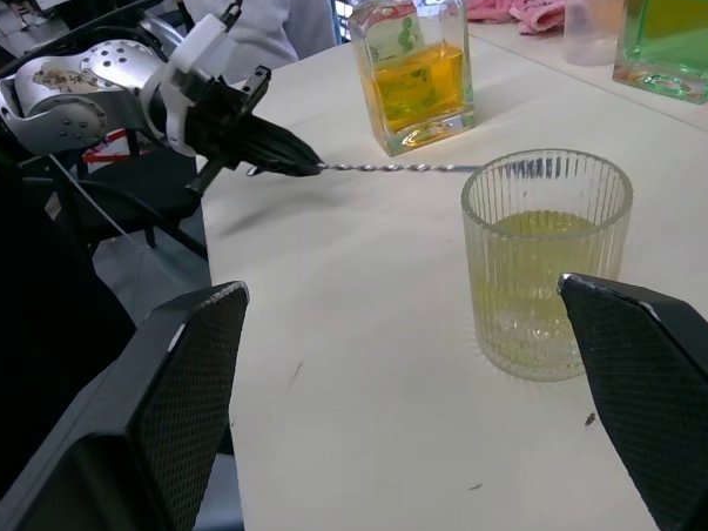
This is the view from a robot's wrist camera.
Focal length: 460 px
**What distance separates the surface at (175,392) from the camera? I need it in cm.**
Roughly 6.7 cm.

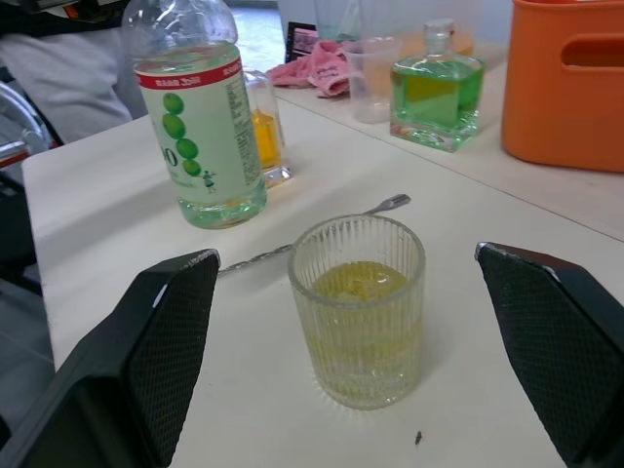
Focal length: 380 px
**What distance separates the surface at (231,280) from the camera? I need it in cm.**
Roughly 31.8 cm.

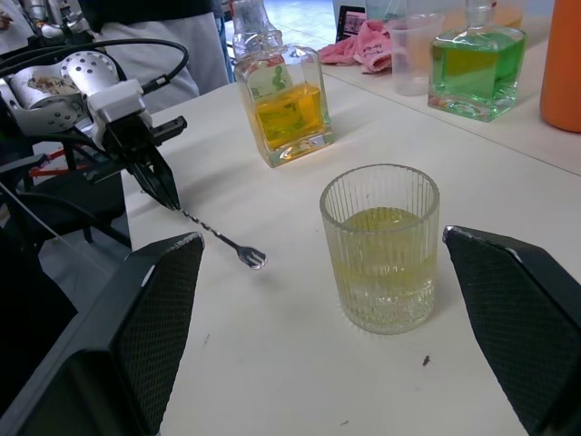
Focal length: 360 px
**What distance separates the surface at (156,140) from the camera? I need it in cm.**
Roughly 37.5 cm.

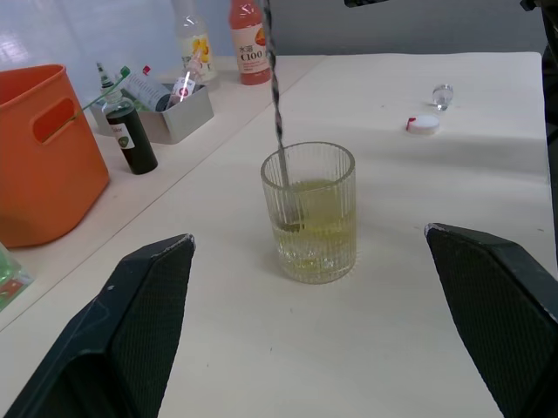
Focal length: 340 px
**What distance separates the surface at (45,200) from the camera? I need it in cm.**
Roughly 34.9 cm.

